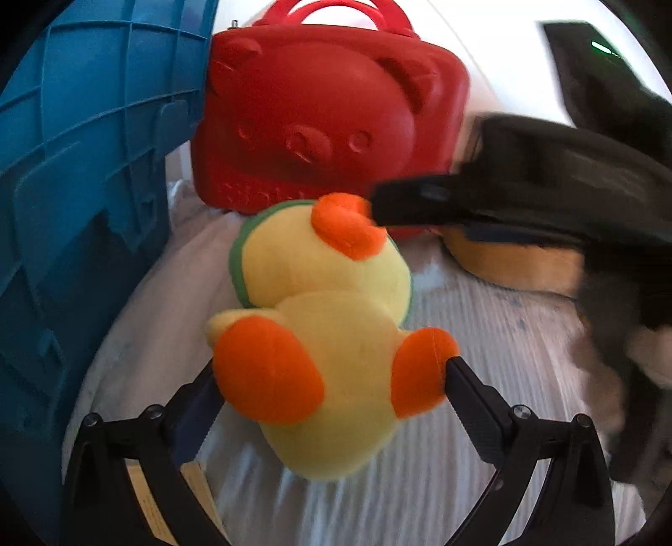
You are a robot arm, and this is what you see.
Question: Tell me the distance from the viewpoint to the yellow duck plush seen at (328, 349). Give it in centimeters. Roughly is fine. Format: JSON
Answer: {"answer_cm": 12}

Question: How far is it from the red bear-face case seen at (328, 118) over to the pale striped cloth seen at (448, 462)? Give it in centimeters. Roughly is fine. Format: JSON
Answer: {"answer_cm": 30}

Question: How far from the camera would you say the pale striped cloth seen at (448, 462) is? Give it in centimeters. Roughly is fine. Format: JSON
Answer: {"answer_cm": 15}

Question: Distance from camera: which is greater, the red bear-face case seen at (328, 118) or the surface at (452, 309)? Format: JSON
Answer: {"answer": "surface at (452, 309)"}

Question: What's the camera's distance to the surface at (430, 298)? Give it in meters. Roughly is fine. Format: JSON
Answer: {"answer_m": 0.27}

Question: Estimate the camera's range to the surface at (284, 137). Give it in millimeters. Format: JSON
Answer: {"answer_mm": 212}

